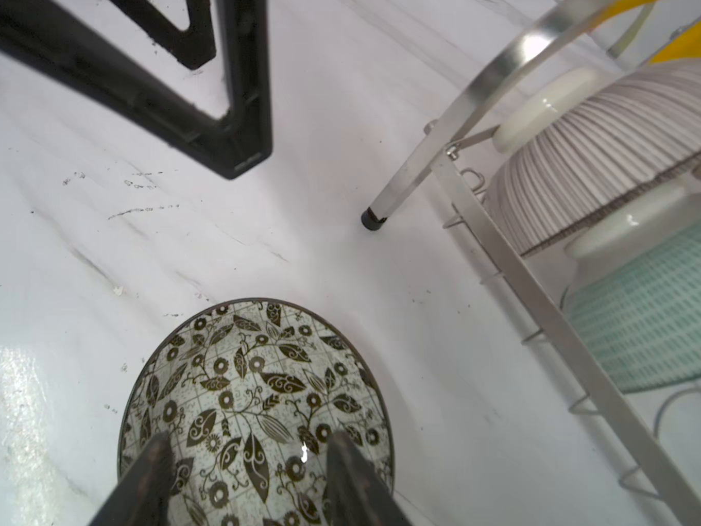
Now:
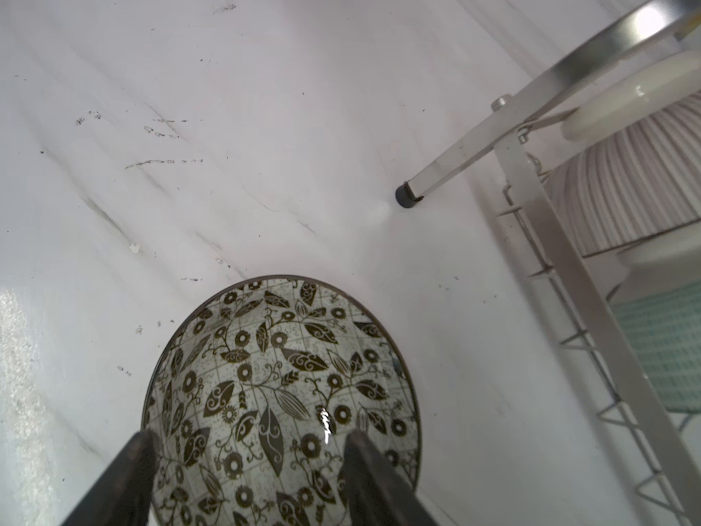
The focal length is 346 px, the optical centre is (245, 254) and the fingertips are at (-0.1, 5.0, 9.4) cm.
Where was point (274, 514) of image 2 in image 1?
out of view
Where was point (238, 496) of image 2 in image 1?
[223, 525]
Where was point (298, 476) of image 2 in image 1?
[285, 501]
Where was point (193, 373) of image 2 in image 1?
[173, 403]
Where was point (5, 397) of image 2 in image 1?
out of view
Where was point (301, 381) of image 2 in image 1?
[282, 404]
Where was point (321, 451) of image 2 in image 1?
[306, 472]
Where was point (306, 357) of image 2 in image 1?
[284, 379]
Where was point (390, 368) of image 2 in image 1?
[358, 378]
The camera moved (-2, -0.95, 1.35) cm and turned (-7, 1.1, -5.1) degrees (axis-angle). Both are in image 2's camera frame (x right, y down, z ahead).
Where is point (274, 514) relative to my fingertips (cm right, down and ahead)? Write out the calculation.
Same point in image 1: out of view, so can't triangulate
Depth by eye ≈ 16.5 cm
Right of the camera ≈ 1.4 cm
Down from the camera ≈ 11.6 cm
Offset = (right, down, depth) - fingertips = (1.4, 11.6, 16.5) - (-0.1, 5.0, 9.4) = (1.5, 6.6, 7.1) cm
Between the fingers? no
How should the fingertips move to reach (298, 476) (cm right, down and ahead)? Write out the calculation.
Same point in image 1: (285, 501)
Lens distortion: small
Corrected for the turn = (285, 501) rotated by (7, -1.1, 5.1) degrees = (257, 444)
Parallax in x = 257 - 298 = -41 px
Pixels from centre = 257 - 245 = 12 px
Depth = (focal length * move right - pixels from centre * move ahead) / parallax = (346 * (-2) - 12 * 1.35) / (-41) = (-692 - 16.2) / (-41) = -708.2 / (-41) = 17.3 cm
Right of the camera ≈ 2.7 cm
Down from the camera ≈ 10.4 cm
Offset = (right, down, depth) - fingertips = (2.7, 10.4, 17.3) - (-0.1, 5.0, 9.4) = (2.8, 5.4, 7.9) cm
Between the fingers? no
